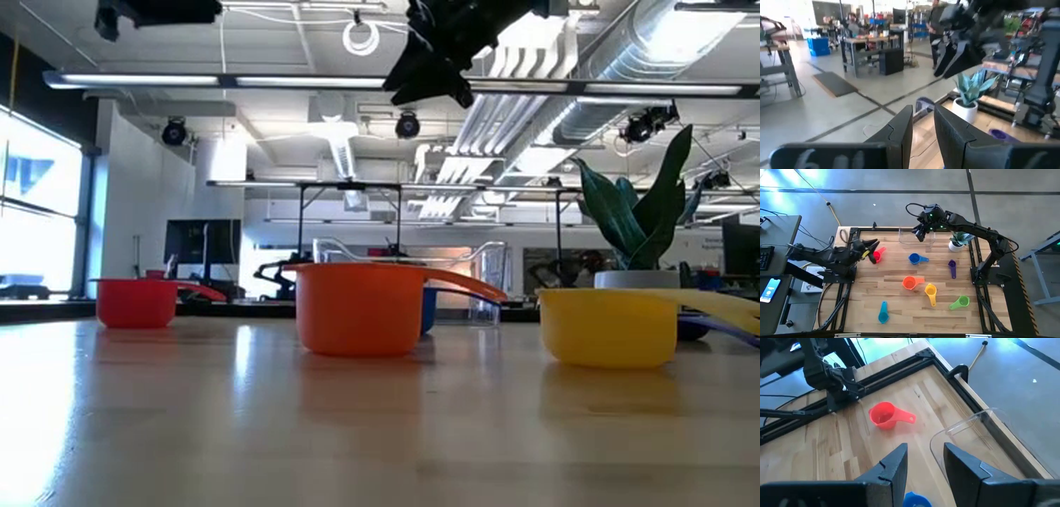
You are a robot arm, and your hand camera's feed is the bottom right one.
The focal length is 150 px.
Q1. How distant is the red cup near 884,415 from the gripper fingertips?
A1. roughly 38.6cm

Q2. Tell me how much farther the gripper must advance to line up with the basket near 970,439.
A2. 26.4cm forward.

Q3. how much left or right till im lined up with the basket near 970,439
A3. Something like 14.3cm right.

